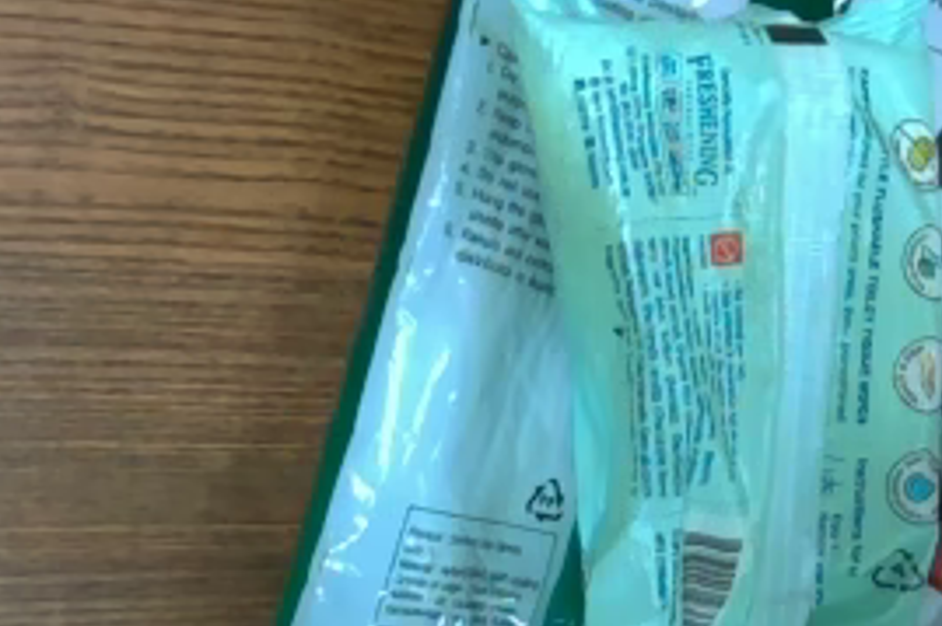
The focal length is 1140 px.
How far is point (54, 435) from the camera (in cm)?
19.5
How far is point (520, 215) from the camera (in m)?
0.19
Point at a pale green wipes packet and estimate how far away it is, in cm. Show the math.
Location: (737, 141)
Opposite edges: (568, 341), (939, 318)
Size in pixels = sqrt((939 - 568)^2 + (341 - 318)^2) = 372 px
Physical size: about 6.4 cm
Depth = focal length * physical size / size in pixels = 1140 * 6.4 / 372 = 19.6 cm
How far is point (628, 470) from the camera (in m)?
0.18
